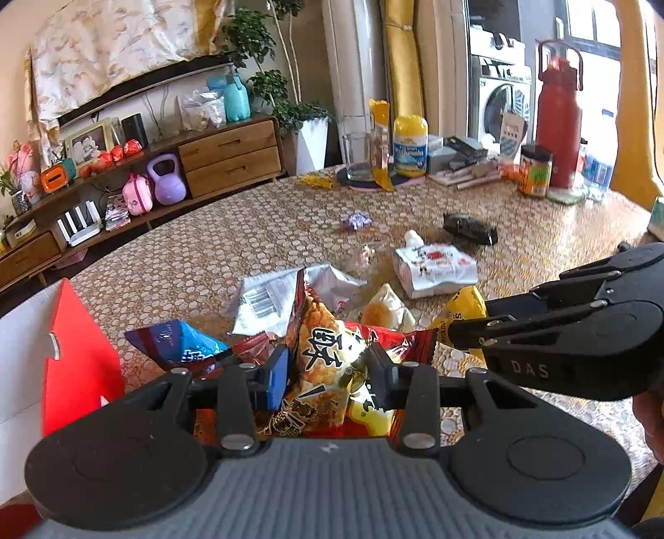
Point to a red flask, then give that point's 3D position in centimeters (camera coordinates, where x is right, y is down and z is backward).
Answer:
(558, 120), at (43.5, -29.5, -41.0)

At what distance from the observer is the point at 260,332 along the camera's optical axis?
0.244 metres

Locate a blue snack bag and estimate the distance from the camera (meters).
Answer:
(183, 340), 0.196 meters

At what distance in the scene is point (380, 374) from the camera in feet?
0.364

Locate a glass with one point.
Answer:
[357,156]

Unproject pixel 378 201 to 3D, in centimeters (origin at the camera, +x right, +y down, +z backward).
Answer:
(7.8, -11.8, -47.6)

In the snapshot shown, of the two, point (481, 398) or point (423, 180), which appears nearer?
point (481, 398)

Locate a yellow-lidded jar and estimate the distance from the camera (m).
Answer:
(410, 145), 0.490 m

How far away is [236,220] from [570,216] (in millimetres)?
556

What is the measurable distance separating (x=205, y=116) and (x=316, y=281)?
1.418 meters

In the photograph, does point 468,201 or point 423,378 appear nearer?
point 423,378

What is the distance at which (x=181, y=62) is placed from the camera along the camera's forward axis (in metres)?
1.234

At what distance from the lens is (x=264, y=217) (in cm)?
47.5

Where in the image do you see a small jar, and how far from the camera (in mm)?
[535, 170], 419 mm

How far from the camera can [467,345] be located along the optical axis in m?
0.172

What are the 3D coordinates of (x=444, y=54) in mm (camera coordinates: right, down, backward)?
(597, -1147, -1216)

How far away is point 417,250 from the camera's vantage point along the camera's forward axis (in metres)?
0.316

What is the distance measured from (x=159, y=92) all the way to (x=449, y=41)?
160.5cm

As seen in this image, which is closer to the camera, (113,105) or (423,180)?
(423,180)

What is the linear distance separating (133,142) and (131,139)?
3.9 centimetres

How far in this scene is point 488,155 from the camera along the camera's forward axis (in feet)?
1.877

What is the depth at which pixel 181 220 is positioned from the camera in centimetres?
51.1
